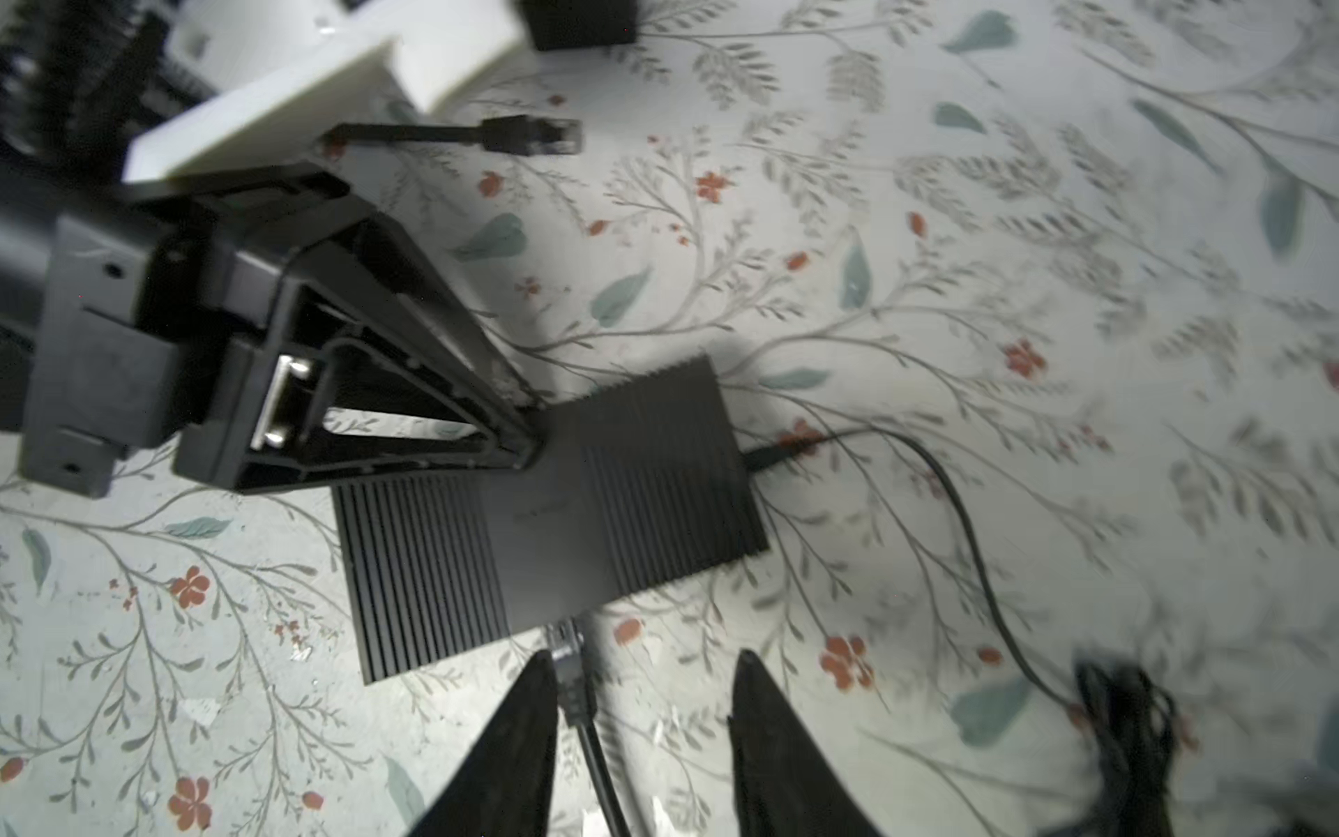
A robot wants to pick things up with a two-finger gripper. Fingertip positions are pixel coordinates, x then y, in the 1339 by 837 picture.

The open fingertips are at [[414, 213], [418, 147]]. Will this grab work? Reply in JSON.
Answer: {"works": false, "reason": "misses"}

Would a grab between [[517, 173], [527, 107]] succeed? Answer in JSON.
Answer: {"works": true}

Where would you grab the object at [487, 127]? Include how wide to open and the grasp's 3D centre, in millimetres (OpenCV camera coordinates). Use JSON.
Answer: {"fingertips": [[513, 179], [529, 103]], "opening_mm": 35, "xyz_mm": [-55, -111, 207]}

